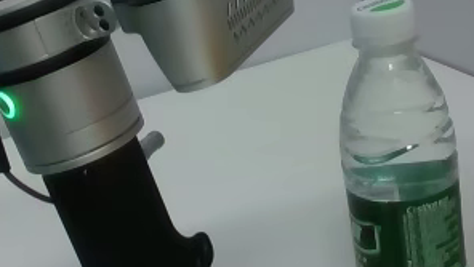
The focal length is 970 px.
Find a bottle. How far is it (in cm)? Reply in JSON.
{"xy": [397, 139], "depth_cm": 48.1}
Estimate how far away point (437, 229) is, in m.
0.494
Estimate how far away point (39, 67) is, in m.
0.394
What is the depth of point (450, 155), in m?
0.491
